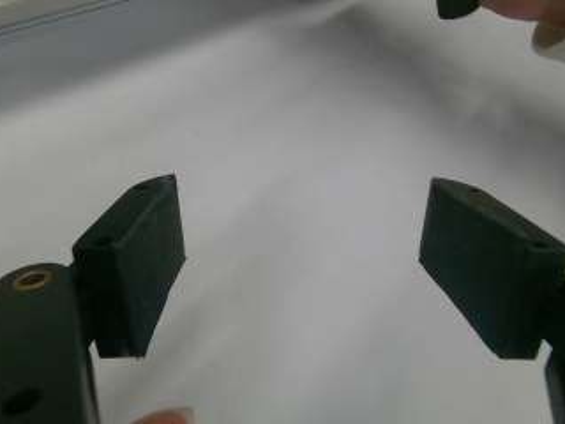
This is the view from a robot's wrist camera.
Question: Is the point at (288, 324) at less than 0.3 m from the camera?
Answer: yes

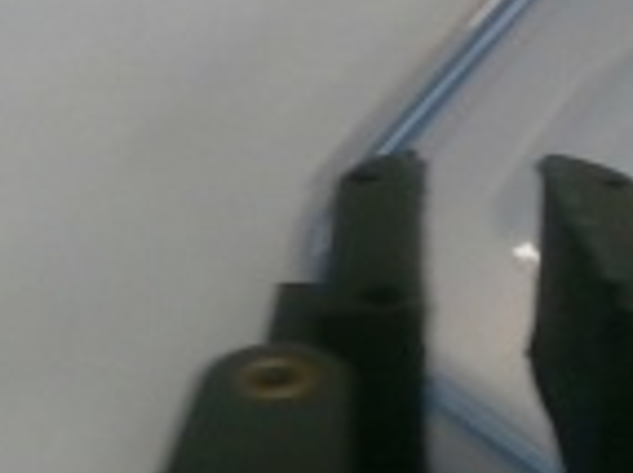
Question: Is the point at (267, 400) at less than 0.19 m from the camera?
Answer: yes

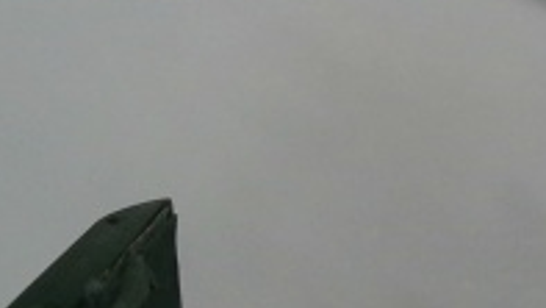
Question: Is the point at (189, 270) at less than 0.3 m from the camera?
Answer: yes

